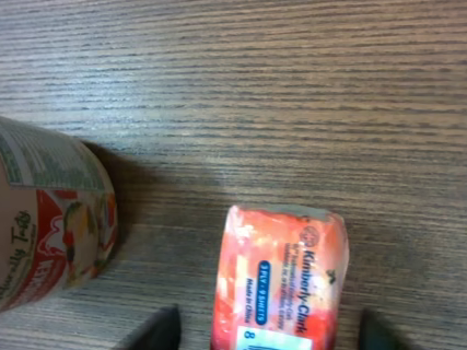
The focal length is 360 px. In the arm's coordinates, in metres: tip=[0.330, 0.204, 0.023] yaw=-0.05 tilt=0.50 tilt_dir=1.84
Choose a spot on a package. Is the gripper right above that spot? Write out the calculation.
Package: pixel (283, 261)
Spot straight below the gripper: (268, 323)
Offset right in the picture ≈ 0.006 m
Offset up in the picture ≈ 0.019 m
Picture right, in the arm's axes = (cos(yaw), sin(yaw)) = (cos(-0.05), sin(-0.05)) = (0.999, -0.050)
Picture up, in the arm's axes = (-sin(yaw), cos(yaw)) = (0.050, 0.999)
Move = offset right × picture right + offset up × picture up = 0.006 × (0.999, -0.050) + 0.019 × (0.050, 0.999) = (0.007, 0.019) m
New position = tip + move = (0.330, 0.204) + (0.007, 0.019) = (0.337, 0.223) m
Length of the move = √(0.007² + 0.019²) = 0.02025 m
Lined up (within 0.02 m)? 0.02025 ≥ 0.02, so no
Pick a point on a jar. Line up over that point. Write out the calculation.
Jar: pixel (21, 205)
Spot straight below the gripper: (268, 323)
Offset right in the picture ≈ -0.066 m
Offset up in the picture ≈ 0.031 m
Picture right, in the arm's axes = (cos(yaw), sin(yaw)) = (cos(-0.05), sin(-0.05)) = (0.999, -0.050)
Picture up, in the arm's axes = (-sin(yaw), cos(yaw)) = (0.050, 0.999)
Move = offset right × picture right + offset up × picture up = -0.066 × (0.999, -0.050) + 0.031 × (0.050, 0.999) = (-0.064, 0.034) m
New position = tip + move = (0.330, 0.204) + (-0.064, 0.034) = (0.266, 0.238) m
Length of the move = √((-0.064)² + 0.034²) = 0.072 m
Lined up to begin with (within 0.02 m)? 0.072 ≥ 0.02, so no
